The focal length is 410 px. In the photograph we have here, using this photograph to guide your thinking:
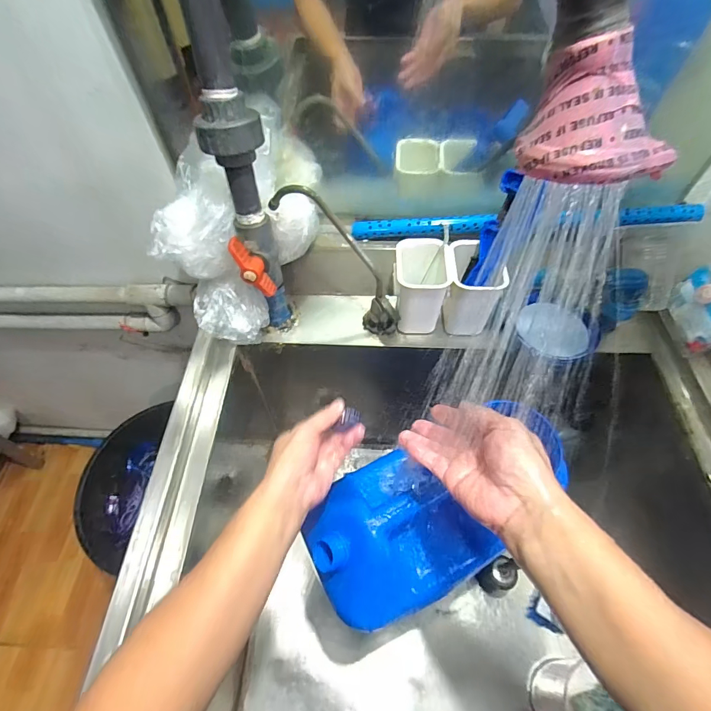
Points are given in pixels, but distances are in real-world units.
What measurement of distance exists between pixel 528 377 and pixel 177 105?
0.594 meters

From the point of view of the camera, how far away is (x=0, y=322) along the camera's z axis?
2.862 feet

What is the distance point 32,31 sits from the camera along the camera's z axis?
18.27 inches

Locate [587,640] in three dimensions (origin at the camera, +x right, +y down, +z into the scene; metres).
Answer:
(0.146, 0.179, 0.255)

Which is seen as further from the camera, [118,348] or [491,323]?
[118,348]

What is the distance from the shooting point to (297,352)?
1.041 m

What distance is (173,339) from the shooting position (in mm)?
943

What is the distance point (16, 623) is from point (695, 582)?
1.677 meters

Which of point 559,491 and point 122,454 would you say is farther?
point 122,454

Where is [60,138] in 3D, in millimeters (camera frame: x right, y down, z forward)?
(-419, -309, 578)

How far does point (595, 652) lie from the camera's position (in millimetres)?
252

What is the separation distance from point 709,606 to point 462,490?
44.6cm

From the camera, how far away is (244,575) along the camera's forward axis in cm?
33.0

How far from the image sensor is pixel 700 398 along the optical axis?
1.761 feet

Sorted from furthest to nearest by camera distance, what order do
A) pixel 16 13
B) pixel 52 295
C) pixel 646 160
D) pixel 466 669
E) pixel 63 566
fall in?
pixel 63 566 → pixel 52 295 → pixel 466 669 → pixel 16 13 → pixel 646 160

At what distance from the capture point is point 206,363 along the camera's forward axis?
578 millimetres

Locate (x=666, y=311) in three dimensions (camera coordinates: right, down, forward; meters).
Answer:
(0.457, -0.065, 0.596)

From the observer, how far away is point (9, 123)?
581 millimetres

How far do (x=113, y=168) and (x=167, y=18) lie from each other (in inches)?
8.86

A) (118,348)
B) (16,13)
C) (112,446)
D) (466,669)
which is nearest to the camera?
(16,13)

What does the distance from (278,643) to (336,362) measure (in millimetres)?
607

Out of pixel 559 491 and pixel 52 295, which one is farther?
pixel 52 295

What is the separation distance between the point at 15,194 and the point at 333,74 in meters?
0.622
